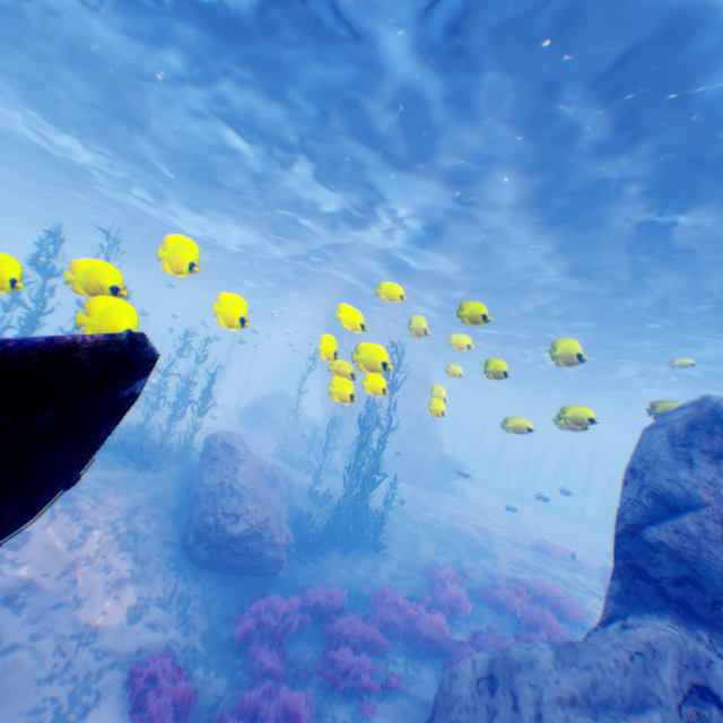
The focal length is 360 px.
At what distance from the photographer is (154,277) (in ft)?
153

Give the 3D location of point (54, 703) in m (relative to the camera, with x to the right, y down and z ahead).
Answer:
(-5.05, 5.63, 5.96)

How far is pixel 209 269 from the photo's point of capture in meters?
34.1

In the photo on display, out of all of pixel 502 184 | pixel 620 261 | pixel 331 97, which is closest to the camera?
pixel 331 97

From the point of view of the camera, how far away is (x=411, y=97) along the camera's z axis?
9.79 metres

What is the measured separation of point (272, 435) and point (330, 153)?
22547 mm

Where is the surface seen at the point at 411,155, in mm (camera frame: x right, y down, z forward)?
(1650, -6768, 11867)

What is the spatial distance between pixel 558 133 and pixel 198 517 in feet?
48.8

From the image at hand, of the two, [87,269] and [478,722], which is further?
[478,722]

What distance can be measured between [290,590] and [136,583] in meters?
4.46

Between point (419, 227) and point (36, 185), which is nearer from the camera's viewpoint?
point (419, 227)

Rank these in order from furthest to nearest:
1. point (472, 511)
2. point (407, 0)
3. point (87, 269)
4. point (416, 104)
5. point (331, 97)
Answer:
1. point (472, 511)
2. point (331, 97)
3. point (416, 104)
4. point (407, 0)
5. point (87, 269)

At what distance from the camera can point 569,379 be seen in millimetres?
32875

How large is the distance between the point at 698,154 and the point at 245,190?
16.6 meters

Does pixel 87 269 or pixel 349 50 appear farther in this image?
pixel 349 50

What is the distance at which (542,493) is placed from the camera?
16.0 metres

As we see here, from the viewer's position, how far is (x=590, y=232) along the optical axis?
12.8 meters

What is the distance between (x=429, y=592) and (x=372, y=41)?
1687cm

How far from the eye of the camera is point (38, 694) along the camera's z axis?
5.93 metres

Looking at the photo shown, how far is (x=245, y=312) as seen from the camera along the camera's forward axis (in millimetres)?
5453

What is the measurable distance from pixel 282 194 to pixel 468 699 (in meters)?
18.0

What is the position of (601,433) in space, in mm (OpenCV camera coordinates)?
(39740, 11875, 59844)

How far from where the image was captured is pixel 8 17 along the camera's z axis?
11398mm
